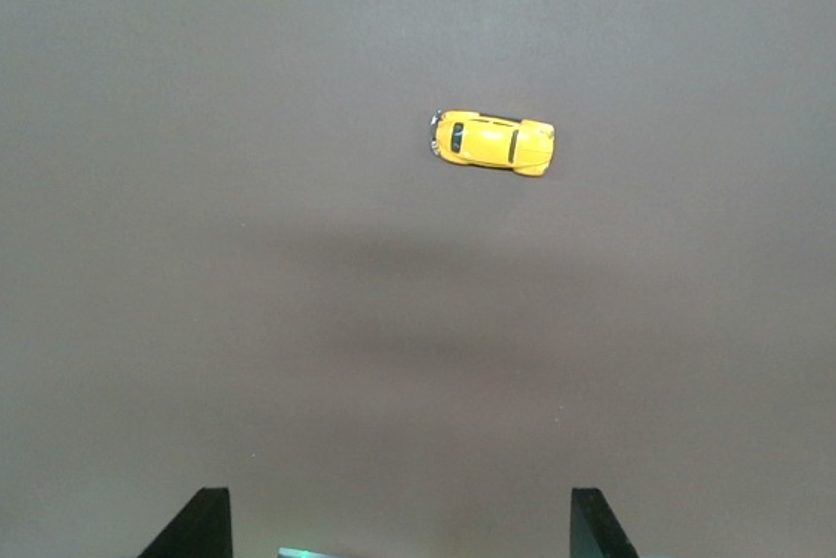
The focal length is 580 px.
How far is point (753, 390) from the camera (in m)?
0.597
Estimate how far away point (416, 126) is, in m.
0.537
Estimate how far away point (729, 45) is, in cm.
50.5
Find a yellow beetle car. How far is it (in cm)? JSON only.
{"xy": [494, 145], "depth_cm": 50.5}
